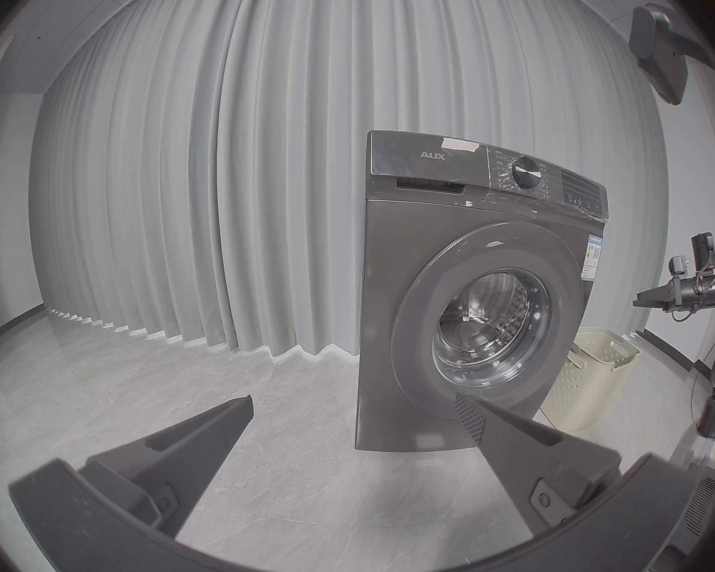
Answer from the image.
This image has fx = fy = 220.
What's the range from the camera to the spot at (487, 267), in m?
Maybe 0.383 m.
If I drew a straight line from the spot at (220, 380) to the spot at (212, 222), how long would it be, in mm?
719 mm or so.
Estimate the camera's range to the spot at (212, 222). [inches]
Roughly 31.9 in.
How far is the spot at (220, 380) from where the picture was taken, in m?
Somewhere near 0.832 m.
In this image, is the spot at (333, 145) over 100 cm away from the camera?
No
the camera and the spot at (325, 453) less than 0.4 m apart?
No
